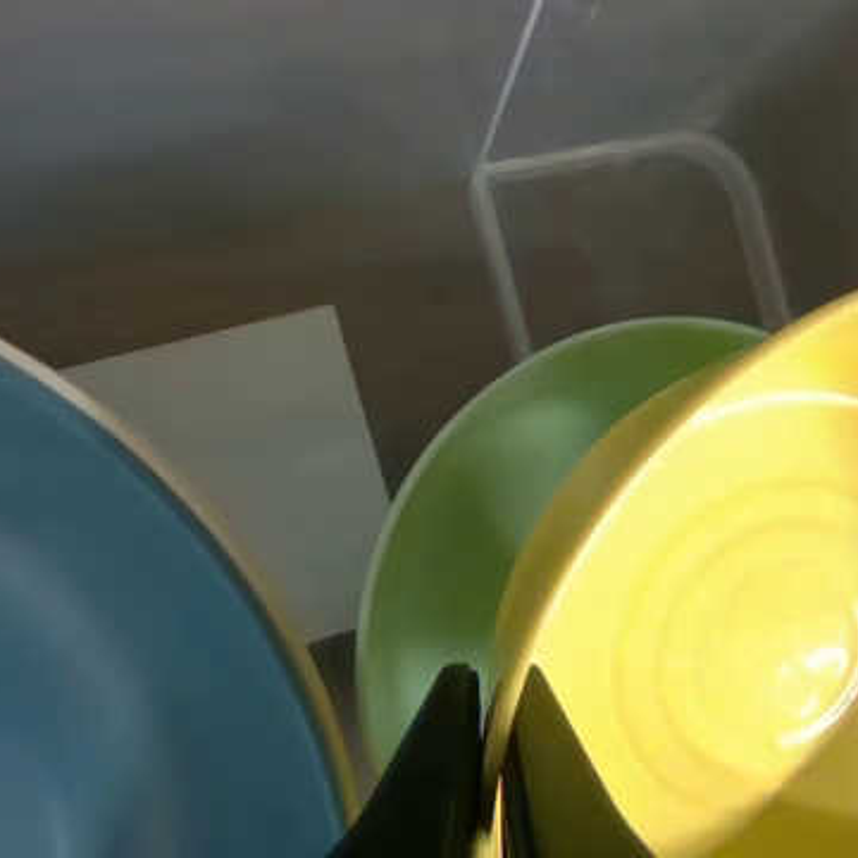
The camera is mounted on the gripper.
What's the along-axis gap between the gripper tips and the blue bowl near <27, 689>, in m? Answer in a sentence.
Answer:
The approach-axis offset between the TCP and the blue bowl near <27, 689> is 0.031 meters.
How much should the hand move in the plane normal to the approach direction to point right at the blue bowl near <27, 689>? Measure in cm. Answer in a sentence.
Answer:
In the end effector's frame, pointing the fingers straight at the blue bowl near <27, 689> calls for a shift of 8.3 centimeters to the left and 2.9 centimeters down.
